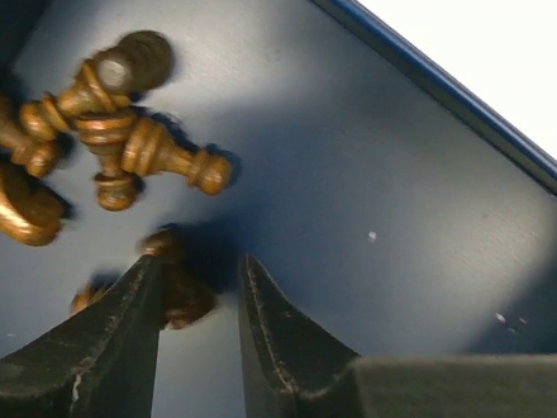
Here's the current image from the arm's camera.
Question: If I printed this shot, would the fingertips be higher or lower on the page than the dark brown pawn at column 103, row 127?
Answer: lower

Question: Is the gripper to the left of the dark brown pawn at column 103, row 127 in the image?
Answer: nope

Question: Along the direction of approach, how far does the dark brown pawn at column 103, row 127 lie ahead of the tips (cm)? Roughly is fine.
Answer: 2cm

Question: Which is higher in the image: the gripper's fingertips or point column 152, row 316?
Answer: the gripper's fingertips

